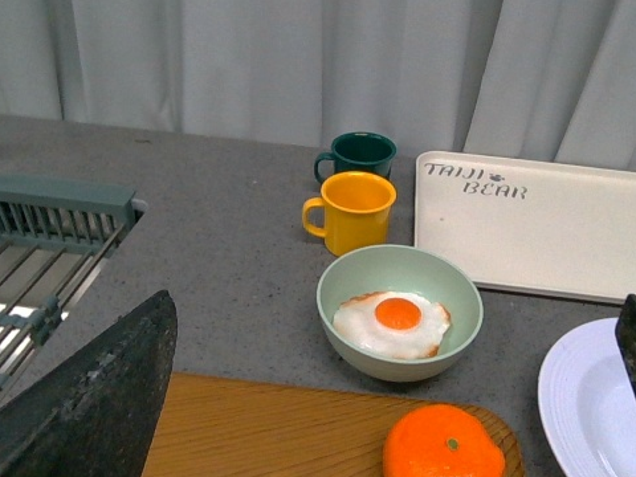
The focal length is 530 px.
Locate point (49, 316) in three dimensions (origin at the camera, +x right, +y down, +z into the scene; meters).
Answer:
(-0.258, 0.074, 0.524)

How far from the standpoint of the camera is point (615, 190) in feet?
2.230

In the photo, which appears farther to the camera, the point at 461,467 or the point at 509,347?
the point at 509,347

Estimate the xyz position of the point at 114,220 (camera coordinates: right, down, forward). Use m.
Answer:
(-0.242, -0.022, 0.640)

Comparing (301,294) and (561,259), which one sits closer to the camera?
(301,294)

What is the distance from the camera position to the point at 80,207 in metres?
0.633

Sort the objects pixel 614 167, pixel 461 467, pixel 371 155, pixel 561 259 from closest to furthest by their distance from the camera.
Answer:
pixel 461 467 < pixel 561 259 < pixel 371 155 < pixel 614 167

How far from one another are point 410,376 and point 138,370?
33.0 centimetres

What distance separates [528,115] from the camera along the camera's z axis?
67.3 cm

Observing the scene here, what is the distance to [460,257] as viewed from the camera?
0.557 meters

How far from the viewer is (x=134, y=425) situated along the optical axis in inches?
3.39

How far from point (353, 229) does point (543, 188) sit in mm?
306

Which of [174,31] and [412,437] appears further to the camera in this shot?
[174,31]

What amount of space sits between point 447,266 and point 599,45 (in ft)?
1.242

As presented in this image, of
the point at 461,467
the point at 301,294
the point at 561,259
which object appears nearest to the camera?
the point at 461,467

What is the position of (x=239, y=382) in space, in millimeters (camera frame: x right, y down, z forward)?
(-59, 108, 407)

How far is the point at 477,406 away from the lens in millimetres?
413

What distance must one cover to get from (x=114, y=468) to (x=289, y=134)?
0.702 meters

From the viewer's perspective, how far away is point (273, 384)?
408 millimetres

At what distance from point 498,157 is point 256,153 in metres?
0.339

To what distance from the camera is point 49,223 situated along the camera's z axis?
2.178 ft

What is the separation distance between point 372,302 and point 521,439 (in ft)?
0.516

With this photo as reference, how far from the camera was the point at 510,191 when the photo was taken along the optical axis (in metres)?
0.668
